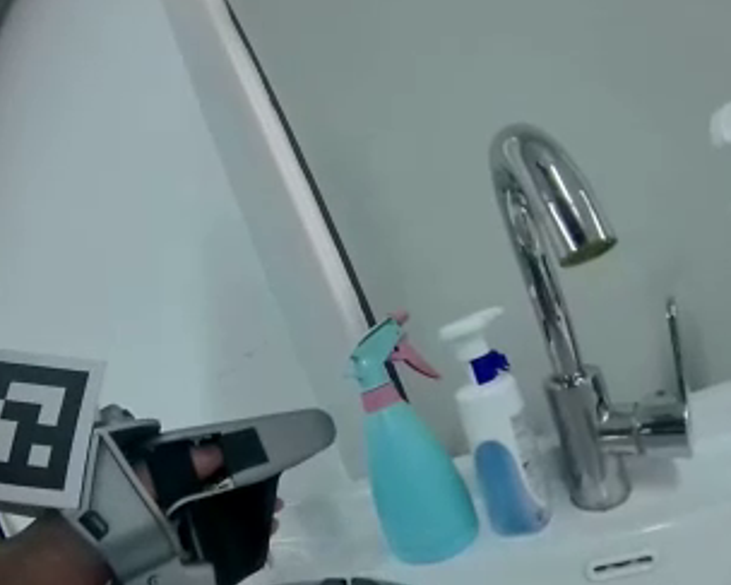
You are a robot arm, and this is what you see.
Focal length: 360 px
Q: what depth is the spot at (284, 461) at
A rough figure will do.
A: Roughly 6in
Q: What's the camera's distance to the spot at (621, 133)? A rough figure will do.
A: Roughly 17in
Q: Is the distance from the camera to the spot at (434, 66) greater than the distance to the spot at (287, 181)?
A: No
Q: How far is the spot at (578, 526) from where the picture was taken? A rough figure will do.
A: Roughly 8in
